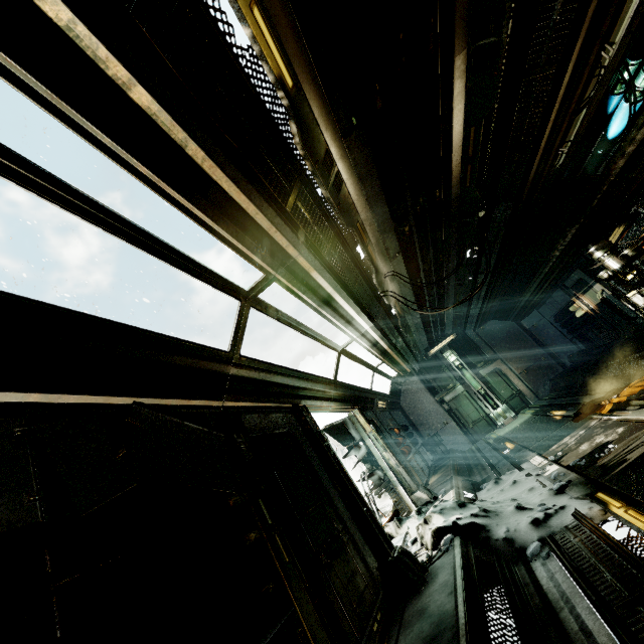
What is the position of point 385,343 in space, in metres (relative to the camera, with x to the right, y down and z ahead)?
(1.72, 0.58, 8.65)

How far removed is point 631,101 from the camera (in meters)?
4.84

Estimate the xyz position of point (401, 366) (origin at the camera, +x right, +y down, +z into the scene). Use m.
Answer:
(3.14, 1.76, 12.62)

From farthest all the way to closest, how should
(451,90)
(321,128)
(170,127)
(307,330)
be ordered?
1. (307,330)
2. (451,90)
3. (321,128)
4. (170,127)

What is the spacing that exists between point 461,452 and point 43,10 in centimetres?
1639

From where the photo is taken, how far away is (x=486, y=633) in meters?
2.61

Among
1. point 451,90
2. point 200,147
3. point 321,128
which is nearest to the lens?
point 200,147

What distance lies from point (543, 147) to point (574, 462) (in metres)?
5.22

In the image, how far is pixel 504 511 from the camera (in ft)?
15.8

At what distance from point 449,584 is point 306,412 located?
2709mm

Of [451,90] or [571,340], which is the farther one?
[571,340]

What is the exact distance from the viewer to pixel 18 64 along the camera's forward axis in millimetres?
1466

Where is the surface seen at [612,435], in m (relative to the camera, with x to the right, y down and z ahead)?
(5.09, 1.99, 5.65)

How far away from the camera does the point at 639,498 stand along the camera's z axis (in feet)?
11.7

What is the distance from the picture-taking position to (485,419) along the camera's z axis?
1501cm

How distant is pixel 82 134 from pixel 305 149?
191 centimetres

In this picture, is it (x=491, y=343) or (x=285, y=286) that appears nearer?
(x=285, y=286)

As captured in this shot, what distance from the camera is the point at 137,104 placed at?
1811mm

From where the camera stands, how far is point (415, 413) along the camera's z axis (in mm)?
16109

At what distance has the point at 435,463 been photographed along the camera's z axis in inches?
525

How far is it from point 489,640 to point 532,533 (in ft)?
6.89

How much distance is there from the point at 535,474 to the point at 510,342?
1069cm

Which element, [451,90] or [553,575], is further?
[451,90]
